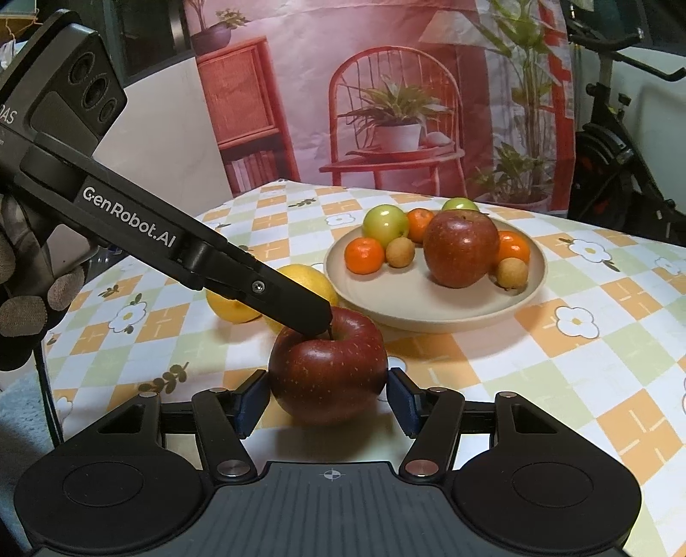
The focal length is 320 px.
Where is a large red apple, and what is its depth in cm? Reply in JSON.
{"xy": [322, 381], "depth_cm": 12.3}
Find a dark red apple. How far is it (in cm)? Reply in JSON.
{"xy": [461, 238], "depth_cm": 21.9}
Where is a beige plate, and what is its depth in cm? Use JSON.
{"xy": [401, 298], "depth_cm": 25.5}
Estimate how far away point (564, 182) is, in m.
0.915
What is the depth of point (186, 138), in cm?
105.9
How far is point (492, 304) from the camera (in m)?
0.227
